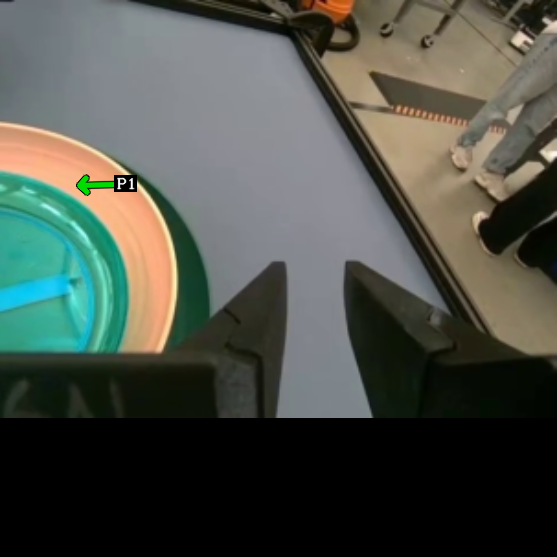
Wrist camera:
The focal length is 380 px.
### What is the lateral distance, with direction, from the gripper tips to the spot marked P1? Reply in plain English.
From here, 13.2 centimetres to the left.

